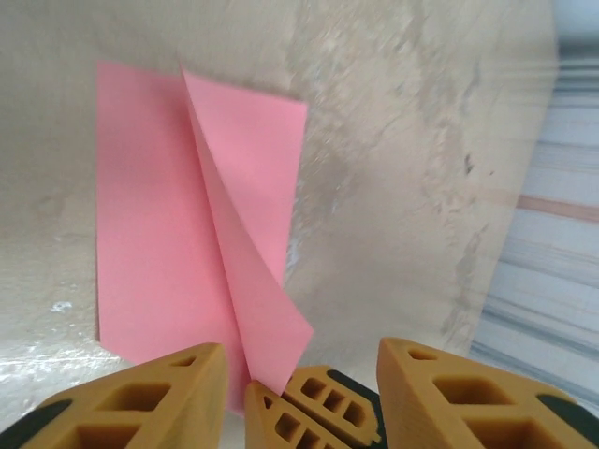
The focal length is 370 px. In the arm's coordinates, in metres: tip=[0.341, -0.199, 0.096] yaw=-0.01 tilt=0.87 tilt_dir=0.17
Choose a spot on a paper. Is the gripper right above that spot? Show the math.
Paper: at (151, 235)
Where the gripper would land: (144, 267)
Error right in the picture ~ 0.004 m
Error up in the picture ~ 0.012 m
Picture right, in the arm's axes = (cos(yaw), sin(yaw)) = (cos(-0.01), sin(-0.01)) = (1.000, -0.010)
Picture up, in the arm's axes = (-sin(yaw), cos(yaw)) = (0.010, 1.000)
Move = error right * picture right + error up * picture up = 0.004 * (1.000, -0.010) + 0.012 * (0.010, 1.000) = (0.004, 0.012) m
New position = tip + move = (0.341, -0.199) + (0.004, 0.012) = (0.345, -0.187) m
Length of the move = sqrt(0.004**2 + 0.012**2) = 0.013 m
Lined up (within 0.02 m)? 0.013 < 0.02, so yes
